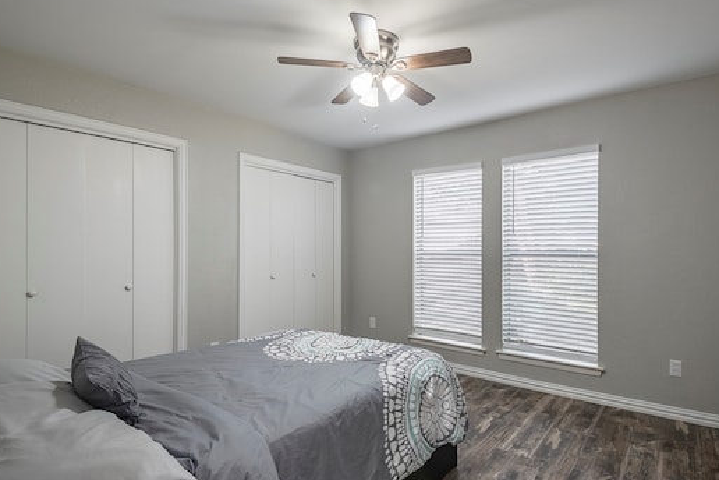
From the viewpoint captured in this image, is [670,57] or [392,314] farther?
[392,314]

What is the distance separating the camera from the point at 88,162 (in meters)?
3.09

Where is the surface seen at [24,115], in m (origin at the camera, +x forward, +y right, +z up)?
(2.80, -2.21, 0.82)

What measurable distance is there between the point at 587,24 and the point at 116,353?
3.92m

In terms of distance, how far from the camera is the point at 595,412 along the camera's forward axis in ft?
9.98

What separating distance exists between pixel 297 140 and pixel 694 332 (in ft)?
13.2

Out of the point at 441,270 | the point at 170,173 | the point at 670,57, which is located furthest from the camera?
the point at 441,270

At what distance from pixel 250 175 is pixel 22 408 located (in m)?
3.09

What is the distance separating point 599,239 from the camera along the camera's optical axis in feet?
10.6

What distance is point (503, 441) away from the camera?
260 cm

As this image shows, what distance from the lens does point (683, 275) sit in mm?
2861

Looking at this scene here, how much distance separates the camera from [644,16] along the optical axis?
213 cm

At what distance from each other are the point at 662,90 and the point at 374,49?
2.42m

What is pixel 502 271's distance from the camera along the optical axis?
3808 mm

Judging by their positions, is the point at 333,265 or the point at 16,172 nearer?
the point at 16,172

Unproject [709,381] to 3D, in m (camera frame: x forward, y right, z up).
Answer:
(2.73, 2.56, -1.03)

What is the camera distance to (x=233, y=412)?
158cm

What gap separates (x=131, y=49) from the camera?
8.90ft

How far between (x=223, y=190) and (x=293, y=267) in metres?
1.13

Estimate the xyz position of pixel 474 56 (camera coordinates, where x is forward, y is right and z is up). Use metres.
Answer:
(2.63, 0.77, 1.20)

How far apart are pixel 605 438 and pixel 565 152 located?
2.28m

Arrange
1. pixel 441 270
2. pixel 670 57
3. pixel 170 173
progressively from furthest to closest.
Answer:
pixel 441 270, pixel 170 173, pixel 670 57

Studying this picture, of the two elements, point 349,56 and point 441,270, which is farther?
point 441,270
